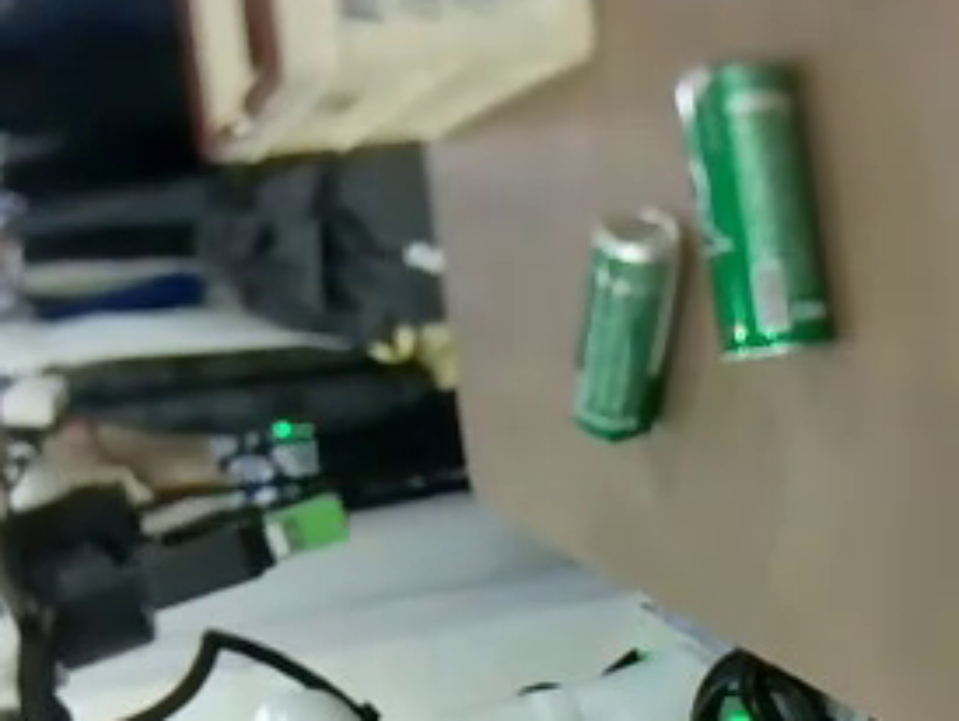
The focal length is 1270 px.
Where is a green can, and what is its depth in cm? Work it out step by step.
Location: (750, 183)
Opposite edges: (734, 65), (776, 352)
Apparent size = √((776 − 734)² + (352 − 65)²) = 290 px
Real size ≈ 12.7 cm
Distance = focal length × real size / apparent size = 1270 × 12.7 / 290 = 55.6 cm
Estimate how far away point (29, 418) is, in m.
0.637
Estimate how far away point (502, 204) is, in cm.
95.3
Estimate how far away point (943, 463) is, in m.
0.496
